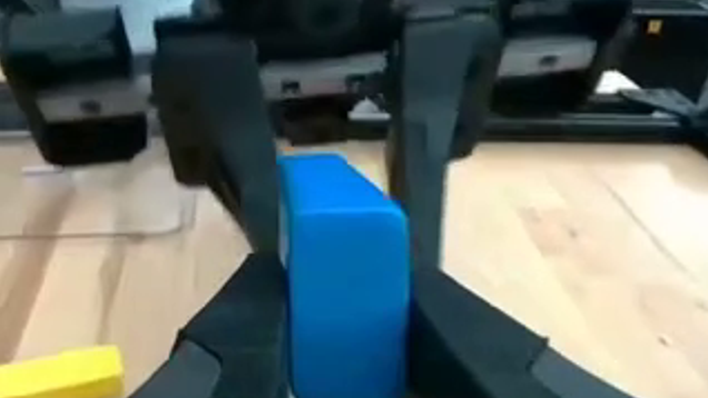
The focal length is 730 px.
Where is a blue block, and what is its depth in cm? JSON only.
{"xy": [348, 232], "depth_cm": 8.9}
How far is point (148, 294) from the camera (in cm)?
44.0
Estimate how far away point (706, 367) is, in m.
0.403
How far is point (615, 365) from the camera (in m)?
0.402
